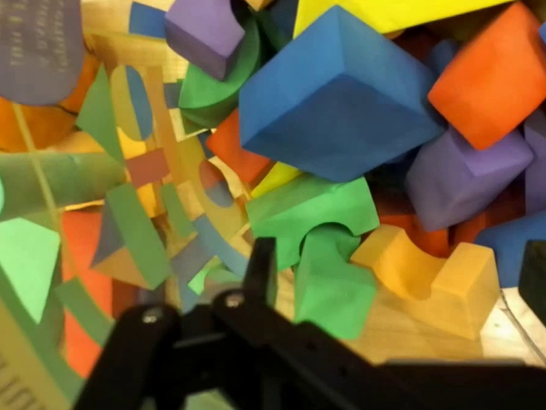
Input: What's the depth to the surface at 128,342 in cm?
Output: 9.9cm
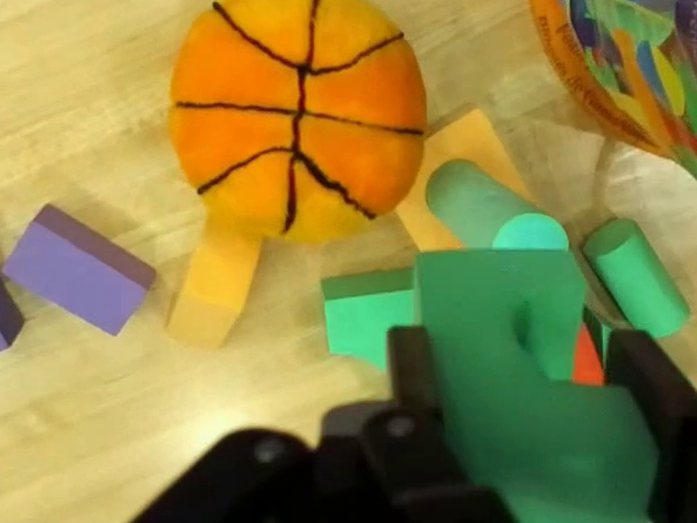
Input: What's the depth to the surface at 38,81 in cm?
Output: 49.7cm
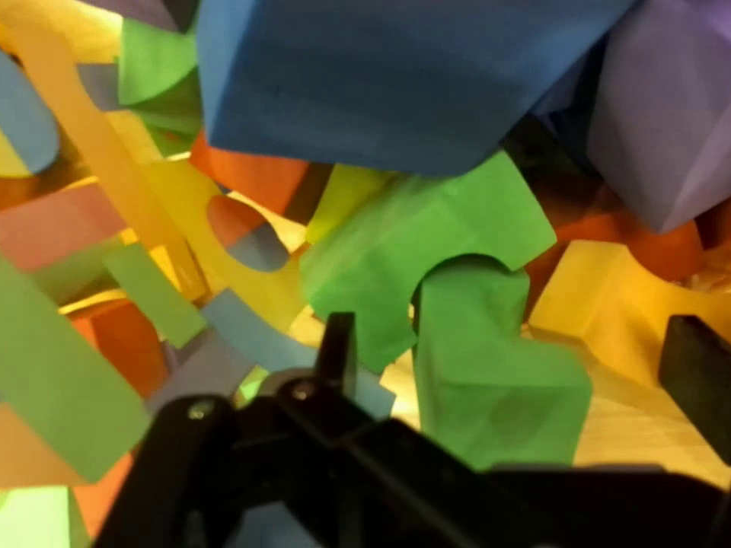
Input: What's the depth to the surface at 299,406 in cm?
Output: 10.9cm
